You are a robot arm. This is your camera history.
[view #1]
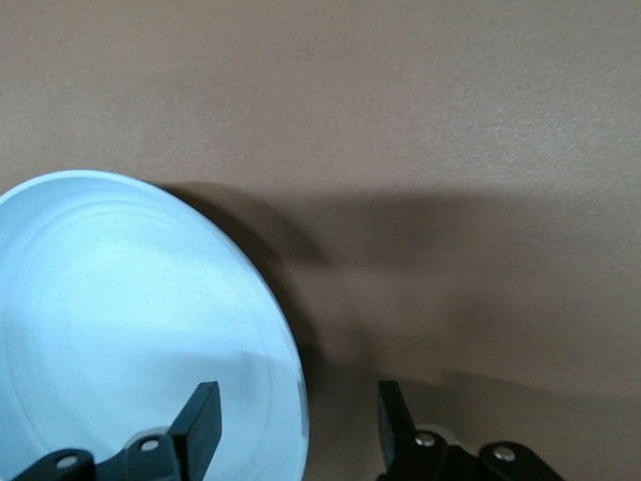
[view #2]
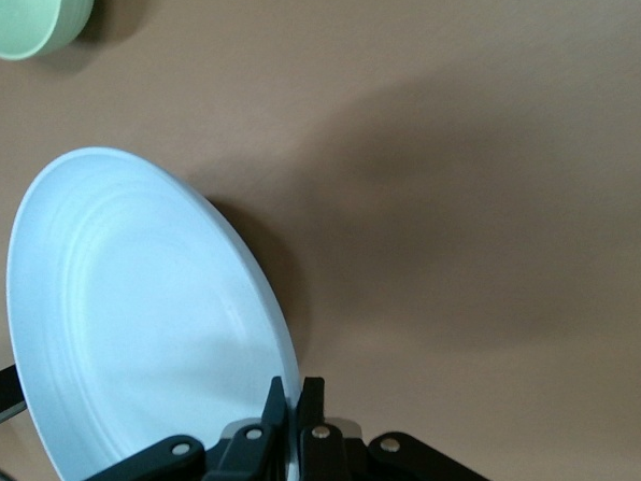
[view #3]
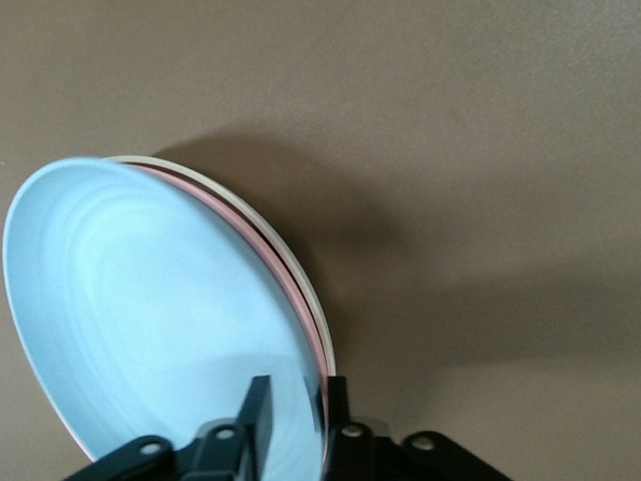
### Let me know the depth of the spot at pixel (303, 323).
0.162 m, roughly.

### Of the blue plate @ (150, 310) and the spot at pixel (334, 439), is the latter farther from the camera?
no

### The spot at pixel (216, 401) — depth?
Roughly 0.215 m from the viewpoint.

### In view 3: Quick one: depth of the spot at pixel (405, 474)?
Estimated at 0.104 m.

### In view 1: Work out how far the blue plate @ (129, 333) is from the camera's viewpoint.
The depth is 0.215 m.

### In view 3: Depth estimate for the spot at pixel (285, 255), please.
That's 0.169 m.

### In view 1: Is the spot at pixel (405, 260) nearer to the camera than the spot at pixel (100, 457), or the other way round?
The spot at pixel (405, 260) is in front.

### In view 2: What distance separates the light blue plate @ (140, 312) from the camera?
I'd say 0.208 m.

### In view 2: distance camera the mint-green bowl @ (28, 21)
0.333 m from the camera.

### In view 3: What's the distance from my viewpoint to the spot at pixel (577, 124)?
The camera is 0.145 m from the spot at pixel (577, 124).

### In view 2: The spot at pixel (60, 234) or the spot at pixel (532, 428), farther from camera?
It's the spot at pixel (532, 428).

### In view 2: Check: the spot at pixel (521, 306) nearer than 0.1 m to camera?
no

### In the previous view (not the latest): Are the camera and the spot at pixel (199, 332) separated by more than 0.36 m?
no

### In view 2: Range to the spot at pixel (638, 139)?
0.244 m, roughly.

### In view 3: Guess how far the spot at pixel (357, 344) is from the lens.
Roughly 0.197 m from the viewpoint.

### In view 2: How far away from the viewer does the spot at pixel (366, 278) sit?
Estimated at 0.335 m.

